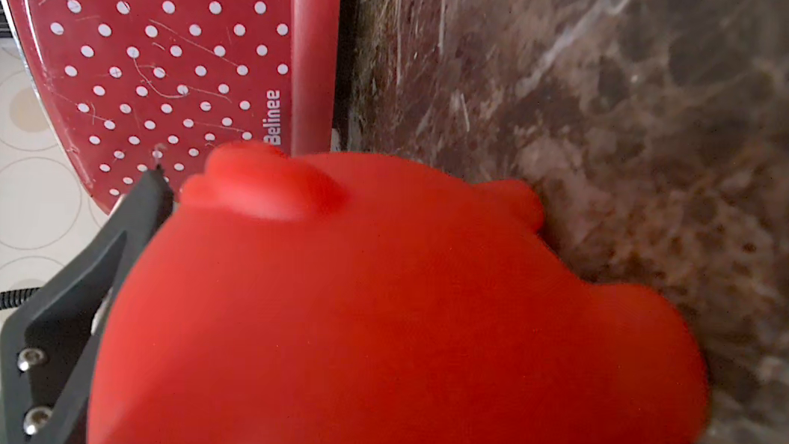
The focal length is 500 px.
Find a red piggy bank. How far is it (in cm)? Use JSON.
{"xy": [290, 442], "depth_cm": 7.4}
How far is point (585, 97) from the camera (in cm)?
10.5
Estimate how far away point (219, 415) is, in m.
0.08
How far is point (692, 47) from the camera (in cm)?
7.9
